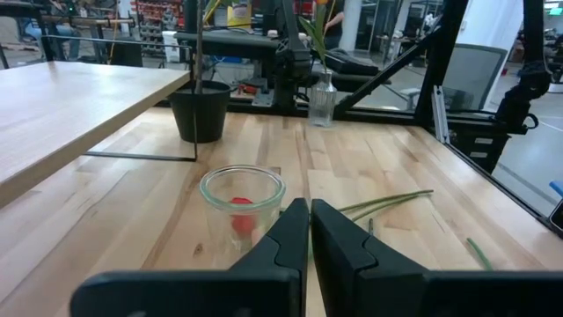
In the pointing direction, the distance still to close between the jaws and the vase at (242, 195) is 5.6 cm.
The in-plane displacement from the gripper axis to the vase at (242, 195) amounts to 3.5 cm left and 2.2 cm down.
